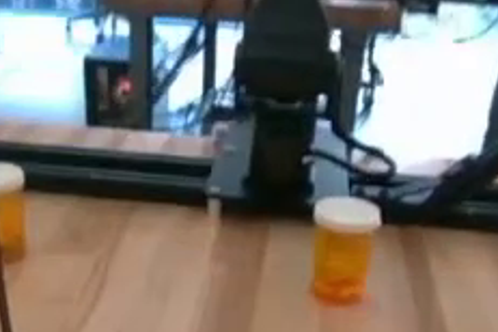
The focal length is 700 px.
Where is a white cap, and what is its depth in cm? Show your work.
Location: (343, 214)
Opposite edges: (315, 214), (380, 214)
Apparent size = 380 − 315 = 65 px
Actual size ≈ 4.5 cm
Distance from the camera = focal length × actual size / apparent size = 700 × 4.5 / 65 = 48.5 cm
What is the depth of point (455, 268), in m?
0.553
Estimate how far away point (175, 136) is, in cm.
80.1
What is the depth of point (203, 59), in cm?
287.8
